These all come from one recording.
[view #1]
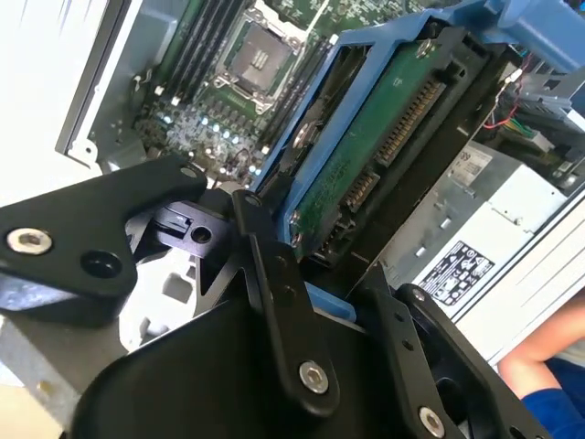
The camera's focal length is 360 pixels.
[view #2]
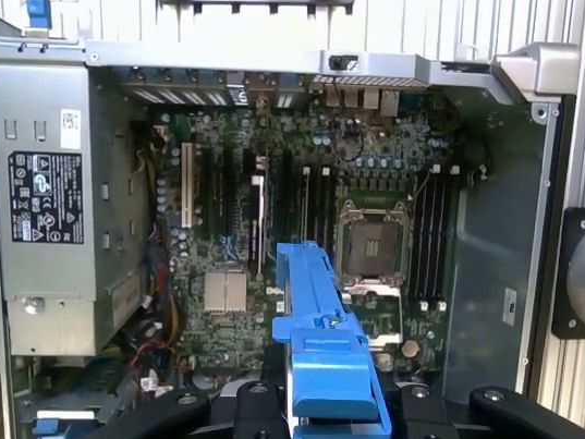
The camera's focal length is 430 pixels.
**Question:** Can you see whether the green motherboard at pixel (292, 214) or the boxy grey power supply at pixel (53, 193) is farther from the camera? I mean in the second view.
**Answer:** the green motherboard

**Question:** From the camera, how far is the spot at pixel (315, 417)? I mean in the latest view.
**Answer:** roughly 10.4 cm

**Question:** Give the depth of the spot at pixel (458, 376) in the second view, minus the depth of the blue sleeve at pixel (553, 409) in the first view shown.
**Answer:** -23.8 cm

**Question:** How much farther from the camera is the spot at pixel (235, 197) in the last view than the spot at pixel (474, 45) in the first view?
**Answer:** 36.0 cm

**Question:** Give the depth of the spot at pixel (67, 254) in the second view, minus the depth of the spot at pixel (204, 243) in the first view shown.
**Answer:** 19.6 cm

